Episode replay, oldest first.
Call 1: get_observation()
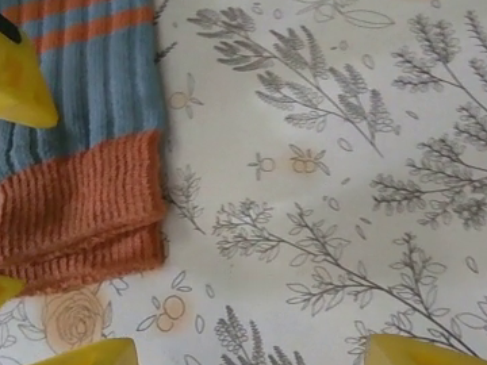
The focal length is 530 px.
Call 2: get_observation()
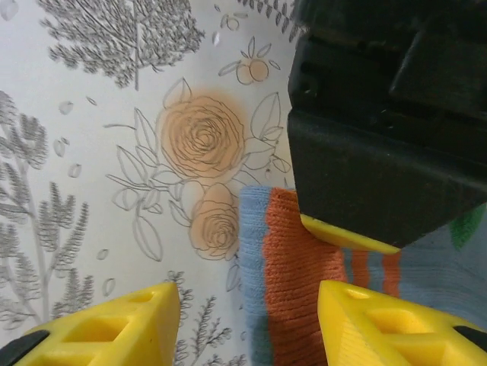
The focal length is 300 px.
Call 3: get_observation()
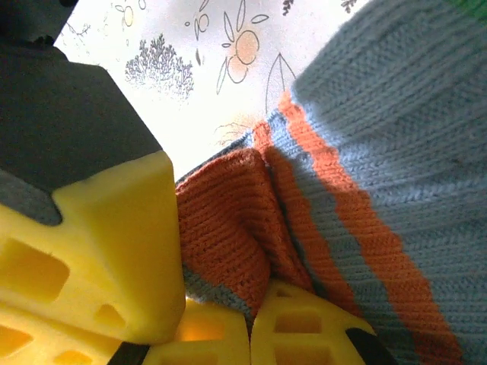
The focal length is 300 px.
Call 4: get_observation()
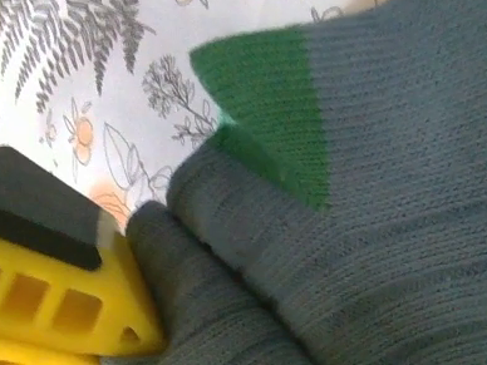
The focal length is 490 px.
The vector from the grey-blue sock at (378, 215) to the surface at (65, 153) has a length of 0.14 metres.
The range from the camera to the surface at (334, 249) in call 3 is 0.08 metres.
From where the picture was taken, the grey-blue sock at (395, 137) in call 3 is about 0.05 metres away.
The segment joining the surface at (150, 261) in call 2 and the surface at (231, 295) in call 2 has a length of 0.04 metres.
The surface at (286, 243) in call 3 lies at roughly 0.08 metres from the camera.
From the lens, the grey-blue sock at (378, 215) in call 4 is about 0.09 metres away.
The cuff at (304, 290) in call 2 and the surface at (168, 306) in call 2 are 0.07 metres apart.
